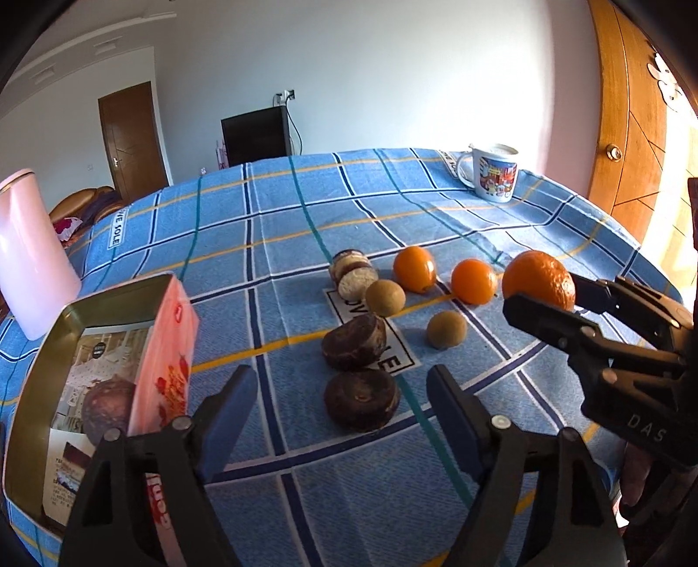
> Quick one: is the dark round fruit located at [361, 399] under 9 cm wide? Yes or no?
Yes
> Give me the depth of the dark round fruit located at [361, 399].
Approx. 11.9 cm
